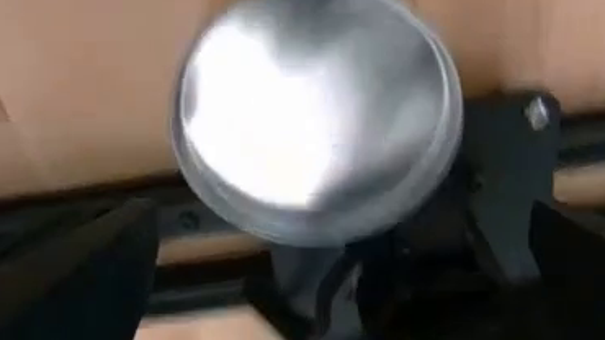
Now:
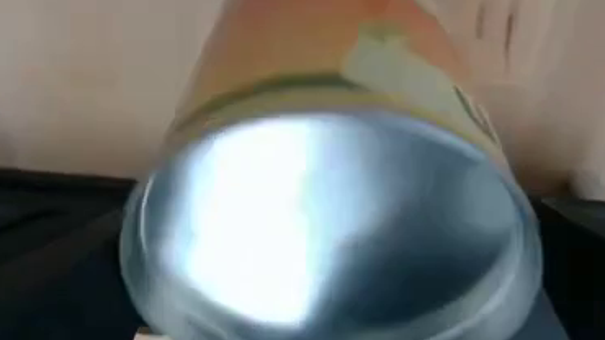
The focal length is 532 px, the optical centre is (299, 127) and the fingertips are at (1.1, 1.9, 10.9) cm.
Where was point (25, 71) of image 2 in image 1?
[34, 95]
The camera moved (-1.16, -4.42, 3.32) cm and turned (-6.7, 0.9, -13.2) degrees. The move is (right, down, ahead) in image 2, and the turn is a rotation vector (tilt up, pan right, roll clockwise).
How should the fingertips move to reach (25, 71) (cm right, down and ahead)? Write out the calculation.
Same point in image 1: (34, 95)
Lens distortion: small
Without the rotation = (34, 95) rotated by (6.7, -0.9, 13.2) degrees = (40, -31)
Parallax in y = -31 - 71 = -102 px
Pixels from centre = -31 - 127 = -158 px
Depth = (focal length * move down - pixels from centre * move ahead) / parallax = (532 * (-4.42) - (-158) * 3.32) / (-102) = (-2351.44 - (-524.56)) / (-102) = -1826.88 / (-102) = 17.9 cm
Right of the camera = (x - centre x) * depth / focal length = (25 - 299) * 17.9 / 532 = -9.2 cm
Down from the camera = (y - centre y) * depth / focal length = (71 - 127) * 17.9 / 532 = -1.9 cm
Offset = (right, down, depth) - fingertips = (-9.2, -1.9, 17.9) - (1.1, 1.9, 10.9) = (-10.3, -3.8, 7.0) cm
Between the fingers? no
